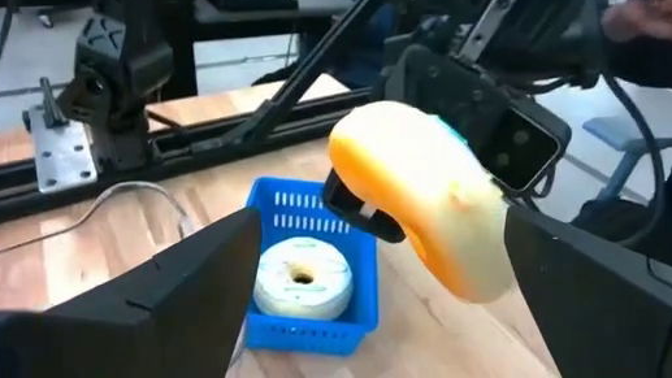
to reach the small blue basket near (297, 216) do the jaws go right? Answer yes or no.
no

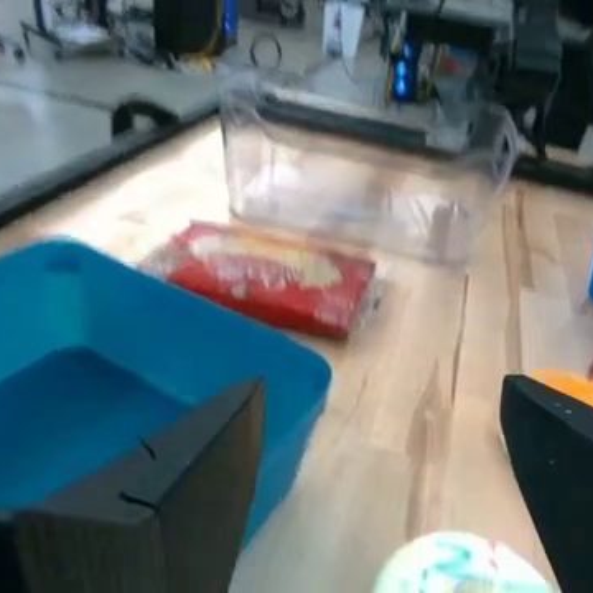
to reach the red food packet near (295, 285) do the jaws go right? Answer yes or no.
no

